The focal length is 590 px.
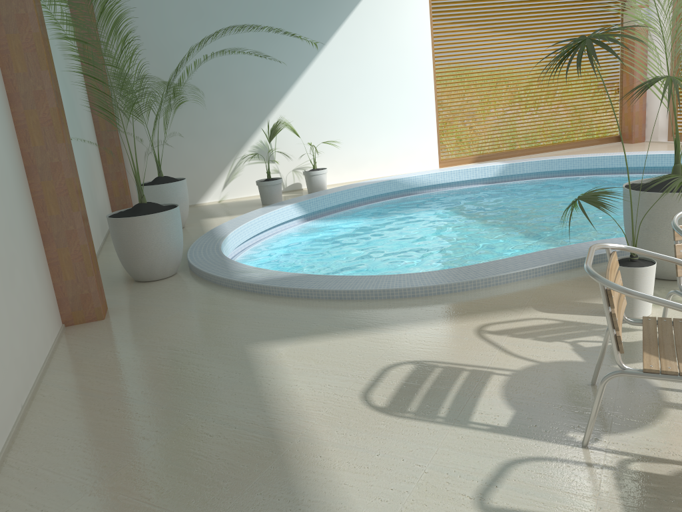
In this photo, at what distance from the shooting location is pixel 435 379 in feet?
10.1

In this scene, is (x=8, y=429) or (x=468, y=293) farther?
(x=468, y=293)

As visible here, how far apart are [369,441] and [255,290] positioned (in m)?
2.45

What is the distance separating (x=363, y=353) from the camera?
11.5 feet

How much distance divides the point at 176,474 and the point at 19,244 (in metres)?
2.07

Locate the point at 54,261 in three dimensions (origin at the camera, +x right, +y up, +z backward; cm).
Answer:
(-213, -4, -441)

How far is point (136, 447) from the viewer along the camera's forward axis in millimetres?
2762

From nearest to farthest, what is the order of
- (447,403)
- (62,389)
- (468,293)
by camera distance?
(447,403)
(62,389)
(468,293)

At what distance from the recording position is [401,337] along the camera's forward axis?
3.67 metres

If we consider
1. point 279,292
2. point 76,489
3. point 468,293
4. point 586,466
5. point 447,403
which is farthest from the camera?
point 279,292

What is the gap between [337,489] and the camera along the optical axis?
2306mm

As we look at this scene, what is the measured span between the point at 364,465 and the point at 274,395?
32.2 inches

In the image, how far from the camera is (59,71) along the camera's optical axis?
21.4ft

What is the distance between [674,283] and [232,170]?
726cm

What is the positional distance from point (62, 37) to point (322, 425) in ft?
12.3

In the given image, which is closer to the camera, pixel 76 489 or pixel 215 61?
pixel 76 489

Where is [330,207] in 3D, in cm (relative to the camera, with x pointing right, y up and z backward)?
(-16, 76, -922)

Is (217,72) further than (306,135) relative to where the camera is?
No

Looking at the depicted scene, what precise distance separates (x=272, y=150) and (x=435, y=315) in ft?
19.0

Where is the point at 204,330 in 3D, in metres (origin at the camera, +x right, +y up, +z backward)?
(-0.96, -0.52, -4.15)

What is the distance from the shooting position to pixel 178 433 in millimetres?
2842

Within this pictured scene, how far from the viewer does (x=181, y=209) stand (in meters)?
7.77

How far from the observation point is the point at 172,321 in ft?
14.4
